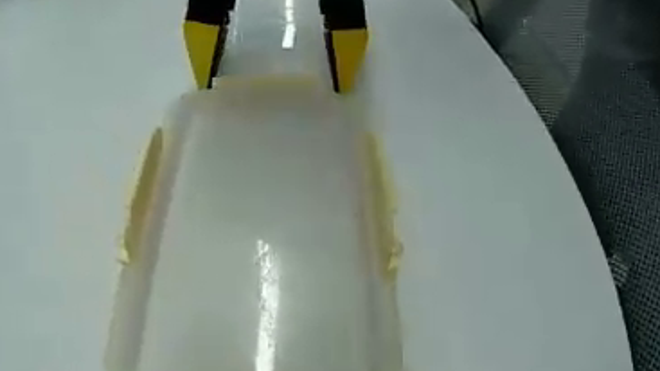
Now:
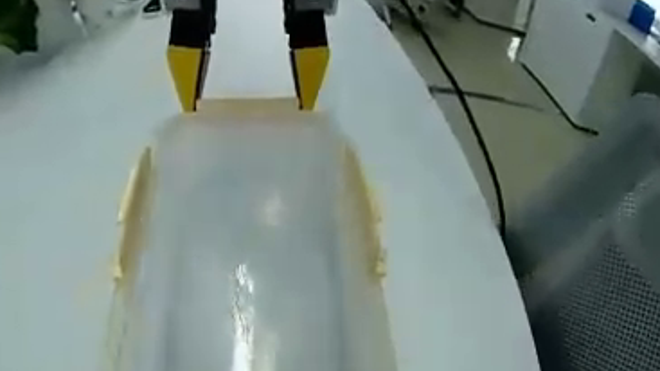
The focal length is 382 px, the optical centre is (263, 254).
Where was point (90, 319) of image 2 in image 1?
[162, 27]
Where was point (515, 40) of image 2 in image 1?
hidden
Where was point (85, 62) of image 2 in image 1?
out of view
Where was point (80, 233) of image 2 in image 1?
[153, 1]
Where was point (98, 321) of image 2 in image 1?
[168, 26]
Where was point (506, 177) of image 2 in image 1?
hidden
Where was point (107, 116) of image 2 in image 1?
out of view
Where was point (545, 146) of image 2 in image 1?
hidden
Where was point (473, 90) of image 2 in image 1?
hidden
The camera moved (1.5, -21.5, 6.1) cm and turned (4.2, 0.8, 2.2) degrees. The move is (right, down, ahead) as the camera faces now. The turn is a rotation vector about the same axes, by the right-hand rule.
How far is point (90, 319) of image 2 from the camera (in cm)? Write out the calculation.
Same point in image 1: (162, 27)
Lens distortion: too large to triangulate
Estimated depth ≈ 23.0 cm
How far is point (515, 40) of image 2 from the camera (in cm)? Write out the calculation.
Same point in image 1: hidden, so can't triangulate
Estimated depth ≈ 238.1 cm
